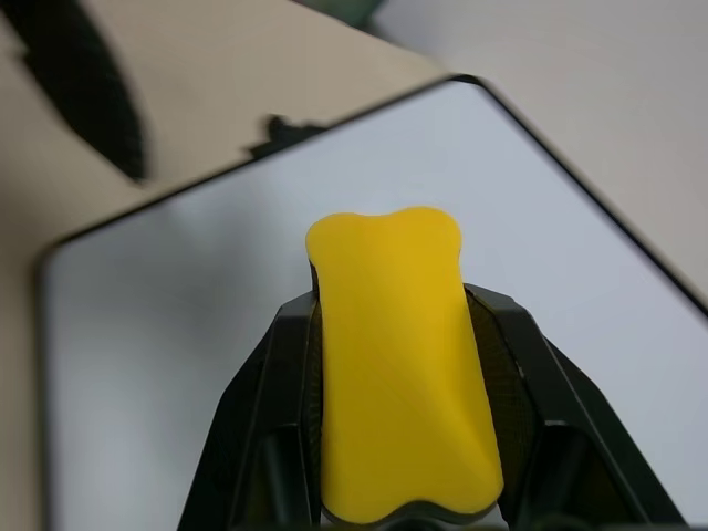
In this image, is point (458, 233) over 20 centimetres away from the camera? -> No.
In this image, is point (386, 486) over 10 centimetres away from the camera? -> No.
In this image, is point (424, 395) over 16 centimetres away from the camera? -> No.
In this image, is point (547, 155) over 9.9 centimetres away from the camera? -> Yes.
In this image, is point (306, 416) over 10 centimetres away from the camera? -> No.
